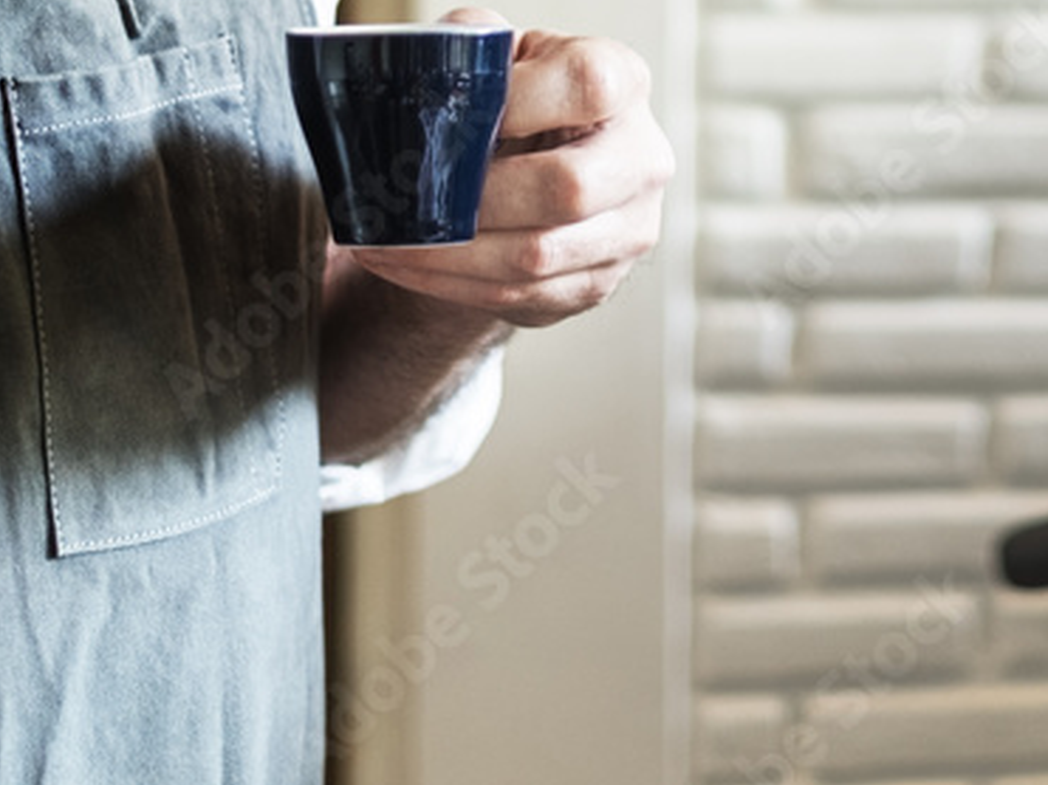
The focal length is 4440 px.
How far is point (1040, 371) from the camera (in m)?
2.192
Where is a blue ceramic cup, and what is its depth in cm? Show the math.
Position in the image: (402, 125)
Edges: (396, 26), (405, 244)
Size in pixels = √((405 - 396)² + (244 - 26)²) = 218 px
True size ≈ 6.5 cm
Depth = focal length · true size / size in pixels = 4440 · 6.5 / 218 = 132.4 cm
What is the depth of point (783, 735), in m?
2.170
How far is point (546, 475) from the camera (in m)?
2.082
